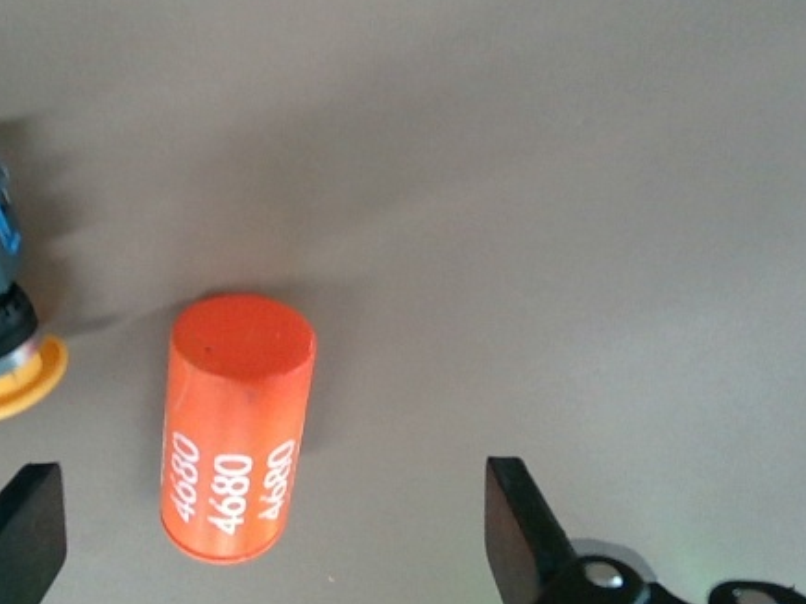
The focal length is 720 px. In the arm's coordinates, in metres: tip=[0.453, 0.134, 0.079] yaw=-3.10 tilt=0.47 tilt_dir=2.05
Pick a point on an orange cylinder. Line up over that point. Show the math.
Orange cylinder: pixel (241, 350)
Going straight down, the gripper lands at: (235, 267)
Gap right in the image ≈ -0.002 m
Gap up in the image ≈ -0.010 m
Image right, in the arm's axes = (cos(yaw), sin(yaw)) = (cos(-3.10), sin(-3.10)) = (-0.999, -0.042)
Image up, in the arm's axes = (-sin(yaw), cos(yaw)) = (0.042, -0.999)
Move = gap right × image right + gap up × image up = -0.002 × (-0.999, -0.042) + (-0.010) × (0.042, -0.999) = (0.002, 0.010) m
Target = tip + move = (0.453, 0.134) + (0.002, 0.010) = (0.455, 0.144) m
Length of the move = √(0.002² + 0.010²) = 0.010 m
Lined up already (within 0.02 m)? 0.010 < 0.02, so yes
